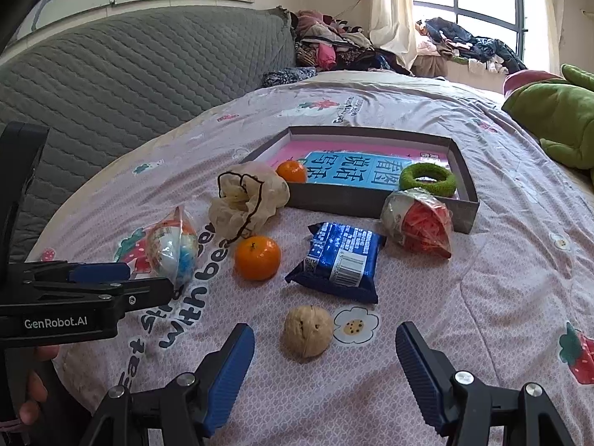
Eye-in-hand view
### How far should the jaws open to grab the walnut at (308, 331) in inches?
1.3 inches

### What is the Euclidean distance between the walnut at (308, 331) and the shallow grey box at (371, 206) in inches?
6.0 inches

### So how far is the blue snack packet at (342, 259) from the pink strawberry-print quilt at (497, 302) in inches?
5.2 inches

